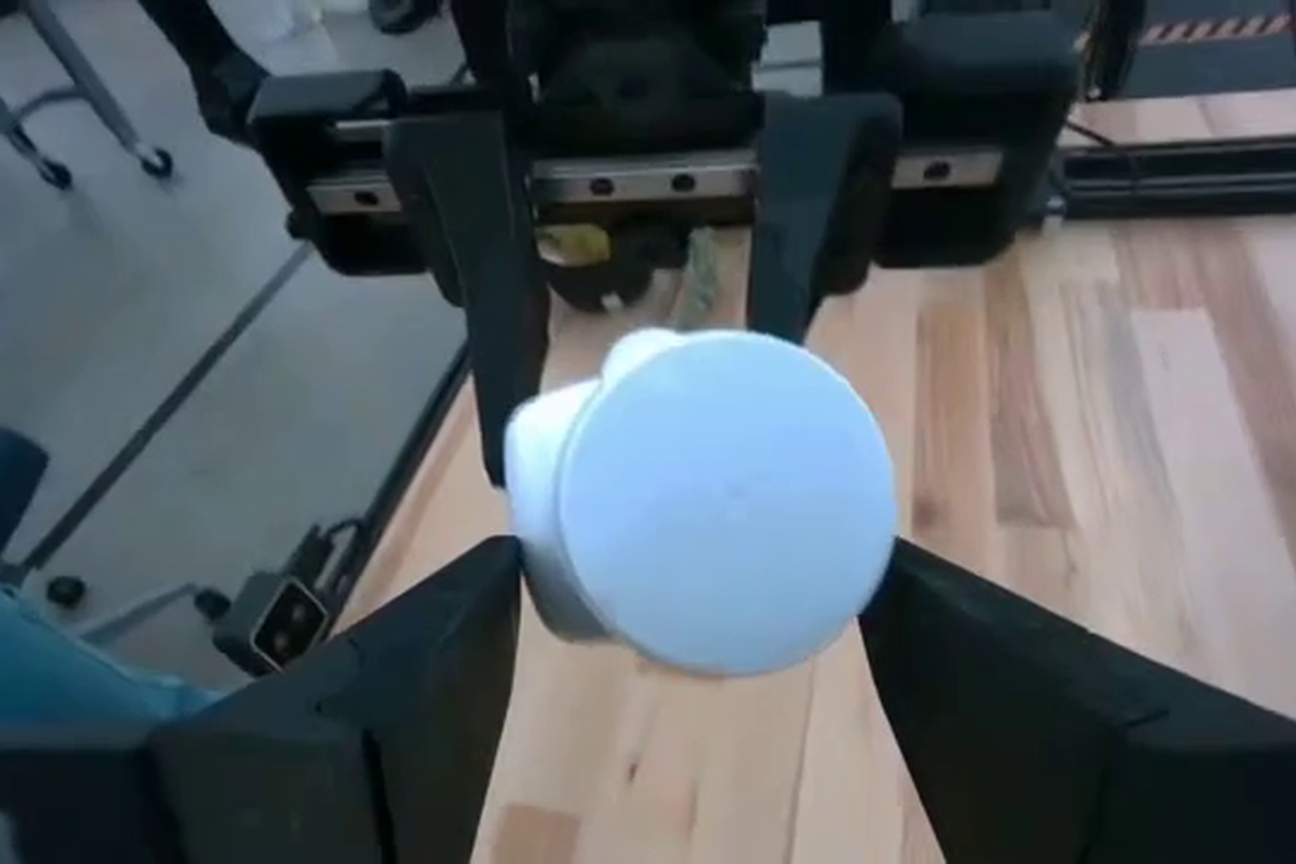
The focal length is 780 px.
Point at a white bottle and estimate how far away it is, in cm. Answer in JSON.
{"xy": [699, 471], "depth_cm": 8.7}
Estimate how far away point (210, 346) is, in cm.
222.4
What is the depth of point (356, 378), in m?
2.001
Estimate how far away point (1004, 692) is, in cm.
7.2
